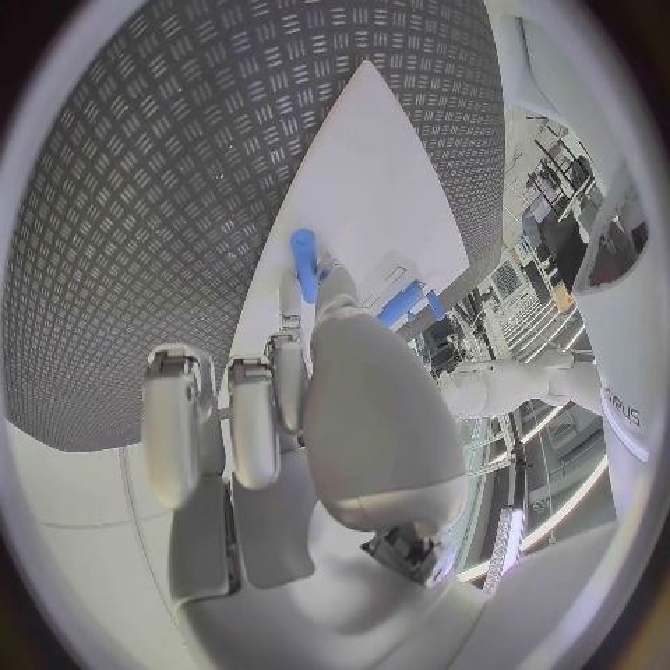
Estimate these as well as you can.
1. Find the distance between the surface at (173,246) and the camera. (Unit: mm) Just the number.
74
2. Does the surface at (422,249) appear deeper in the image than the surface at (235,189)?
Yes
3. Estimate the distance between the camera and the surface at (420,170). (Unit: mm) Just the number.
100
4. Which is the more distant of the surface at (348,235) and the surface at (291,236)?
surface at (348,235)
5. Kindly provide the distance between the surface at (422,249) and the surface at (173,246). (Unit: mm) Just the number.
213
6. How much distance separates the camera from the surface at (466,158)? (Unit: mm) Just the number.
100
